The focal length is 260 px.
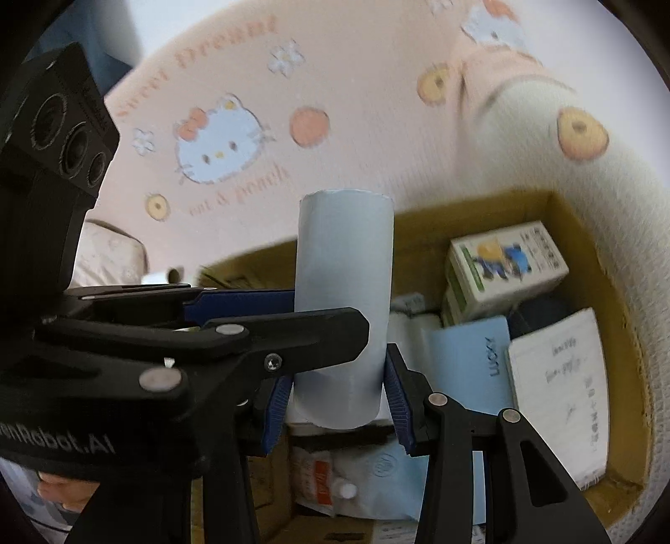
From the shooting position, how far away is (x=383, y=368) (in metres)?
0.108

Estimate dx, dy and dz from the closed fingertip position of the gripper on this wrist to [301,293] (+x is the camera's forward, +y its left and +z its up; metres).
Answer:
(-0.024, 0.014, 0.032)

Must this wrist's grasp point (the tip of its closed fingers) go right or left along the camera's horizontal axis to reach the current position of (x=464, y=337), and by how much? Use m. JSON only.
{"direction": "right", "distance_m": 0.085}

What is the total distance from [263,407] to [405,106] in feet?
1.193

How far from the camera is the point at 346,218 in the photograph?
0.326ft

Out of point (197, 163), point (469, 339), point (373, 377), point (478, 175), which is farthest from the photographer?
point (197, 163)

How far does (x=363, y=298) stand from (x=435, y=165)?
30.6 cm

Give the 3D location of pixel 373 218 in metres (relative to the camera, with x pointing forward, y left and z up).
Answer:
(0.102, -0.017, 0.026)

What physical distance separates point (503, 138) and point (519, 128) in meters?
0.029

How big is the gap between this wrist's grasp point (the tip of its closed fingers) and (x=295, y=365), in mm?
59

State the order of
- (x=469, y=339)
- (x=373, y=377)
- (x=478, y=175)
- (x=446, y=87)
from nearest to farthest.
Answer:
(x=373, y=377) < (x=469, y=339) < (x=446, y=87) < (x=478, y=175)

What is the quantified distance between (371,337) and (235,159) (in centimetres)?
41.0

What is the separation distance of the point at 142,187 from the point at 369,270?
520 mm

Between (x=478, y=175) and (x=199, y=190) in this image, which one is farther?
(x=199, y=190)

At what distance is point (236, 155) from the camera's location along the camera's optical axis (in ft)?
1.245

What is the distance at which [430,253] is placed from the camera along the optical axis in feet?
0.565

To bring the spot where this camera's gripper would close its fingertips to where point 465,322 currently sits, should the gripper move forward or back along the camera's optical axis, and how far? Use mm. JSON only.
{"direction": "forward", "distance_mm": 36}

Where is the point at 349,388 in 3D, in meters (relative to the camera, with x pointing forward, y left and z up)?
(0.100, -0.007, -0.045)

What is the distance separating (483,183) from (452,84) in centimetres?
14.3

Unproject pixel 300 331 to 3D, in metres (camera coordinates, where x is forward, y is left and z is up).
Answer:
(0.076, 0.010, -0.015)

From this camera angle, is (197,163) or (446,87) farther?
(197,163)

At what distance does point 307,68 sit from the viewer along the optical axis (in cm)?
27.4

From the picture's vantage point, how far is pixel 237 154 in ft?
1.246

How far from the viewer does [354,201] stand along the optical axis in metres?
0.099

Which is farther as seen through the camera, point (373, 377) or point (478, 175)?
point (478, 175)

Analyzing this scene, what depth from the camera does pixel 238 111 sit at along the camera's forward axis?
1.059ft

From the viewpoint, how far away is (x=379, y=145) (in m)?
0.335
